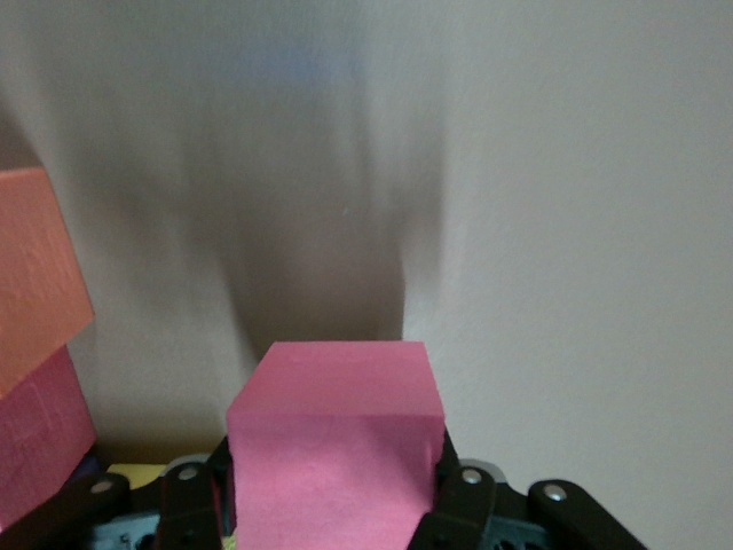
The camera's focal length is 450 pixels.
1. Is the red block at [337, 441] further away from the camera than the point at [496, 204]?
no
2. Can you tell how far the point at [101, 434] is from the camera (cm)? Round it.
20 cm
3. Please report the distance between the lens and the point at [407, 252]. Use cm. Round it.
19 cm
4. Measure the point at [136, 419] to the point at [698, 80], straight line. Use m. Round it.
0.28 m
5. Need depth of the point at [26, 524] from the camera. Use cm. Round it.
9 cm
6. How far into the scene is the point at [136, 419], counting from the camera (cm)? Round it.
20 cm
